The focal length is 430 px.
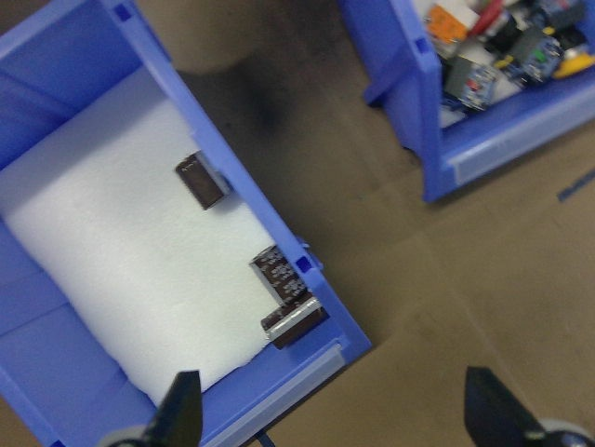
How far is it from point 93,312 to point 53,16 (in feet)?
0.771

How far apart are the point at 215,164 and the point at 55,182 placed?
0.197 m

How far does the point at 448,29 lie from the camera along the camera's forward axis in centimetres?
34.8

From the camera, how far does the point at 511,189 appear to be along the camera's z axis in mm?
421

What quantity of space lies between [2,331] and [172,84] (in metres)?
0.202

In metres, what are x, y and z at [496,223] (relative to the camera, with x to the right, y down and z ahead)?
(0.192, 0.000, 0.422)

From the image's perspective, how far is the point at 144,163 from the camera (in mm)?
367

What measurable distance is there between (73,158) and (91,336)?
153mm

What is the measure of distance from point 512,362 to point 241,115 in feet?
1.183

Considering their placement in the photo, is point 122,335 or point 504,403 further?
point 122,335

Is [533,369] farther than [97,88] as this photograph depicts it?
Yes

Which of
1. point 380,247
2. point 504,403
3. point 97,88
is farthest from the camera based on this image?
point 380,247

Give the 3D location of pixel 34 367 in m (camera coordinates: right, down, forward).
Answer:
(-0.182, 0.099, 0.292)

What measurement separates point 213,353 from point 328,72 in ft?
0.910

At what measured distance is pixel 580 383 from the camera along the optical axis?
1.436 feet

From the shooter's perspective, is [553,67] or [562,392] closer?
[553,67]

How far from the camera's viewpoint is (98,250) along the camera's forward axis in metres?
0.369

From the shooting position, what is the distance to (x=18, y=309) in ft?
1.026

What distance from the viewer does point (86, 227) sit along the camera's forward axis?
36.8cm

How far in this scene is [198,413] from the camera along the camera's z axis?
14.0 cm

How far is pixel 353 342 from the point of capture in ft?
0.855

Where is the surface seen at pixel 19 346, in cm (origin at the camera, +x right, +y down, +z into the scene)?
(-19.2, 8.5, 29.2)

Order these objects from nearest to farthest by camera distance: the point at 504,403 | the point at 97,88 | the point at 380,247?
the point at 504,403, the point at 97,88, the point at 380,247
